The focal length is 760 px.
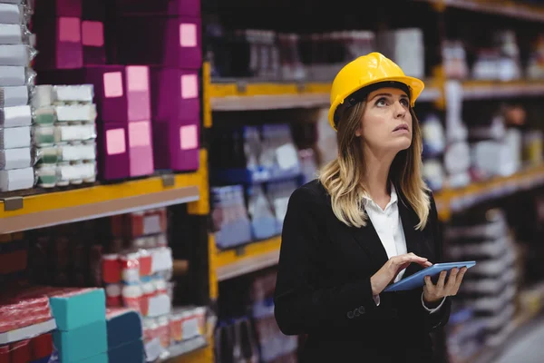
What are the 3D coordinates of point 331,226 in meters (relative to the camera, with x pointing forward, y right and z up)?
(2.14, 0.17, -0.13)

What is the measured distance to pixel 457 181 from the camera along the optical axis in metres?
5.23

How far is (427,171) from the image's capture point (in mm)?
5016

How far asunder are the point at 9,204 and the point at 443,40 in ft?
12.1

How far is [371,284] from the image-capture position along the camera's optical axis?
6.72 feet

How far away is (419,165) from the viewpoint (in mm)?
2387

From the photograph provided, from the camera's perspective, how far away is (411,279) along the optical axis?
6.58ft

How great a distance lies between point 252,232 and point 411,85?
1.26m

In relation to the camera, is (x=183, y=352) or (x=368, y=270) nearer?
(x=368, y=270)

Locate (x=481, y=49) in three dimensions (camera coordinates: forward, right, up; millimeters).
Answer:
(6062, 1673, 1051)

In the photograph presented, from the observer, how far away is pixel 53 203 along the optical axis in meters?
2.21

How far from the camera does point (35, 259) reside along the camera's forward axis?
2785 millimetres

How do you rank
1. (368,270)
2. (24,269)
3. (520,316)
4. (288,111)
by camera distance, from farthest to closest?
(520,316)
(288,111)
(24,269)
(368,270)

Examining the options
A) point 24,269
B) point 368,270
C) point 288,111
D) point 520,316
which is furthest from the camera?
point 520,316

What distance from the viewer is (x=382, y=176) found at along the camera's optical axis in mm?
2299

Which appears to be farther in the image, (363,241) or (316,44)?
(316,44)

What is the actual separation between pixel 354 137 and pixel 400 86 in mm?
202

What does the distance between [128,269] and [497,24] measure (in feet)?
17.7

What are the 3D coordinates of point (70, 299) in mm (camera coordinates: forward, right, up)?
(2268, -601, -350)

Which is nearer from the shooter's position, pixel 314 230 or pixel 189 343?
pixel 314 230

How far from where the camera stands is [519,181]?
622cm

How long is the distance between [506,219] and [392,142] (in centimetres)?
567

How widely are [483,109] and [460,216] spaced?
3.31 feet
